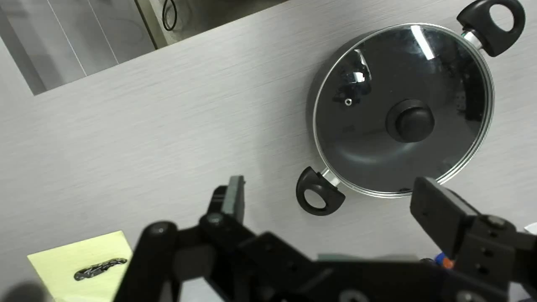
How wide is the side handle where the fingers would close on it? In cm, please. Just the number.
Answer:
8
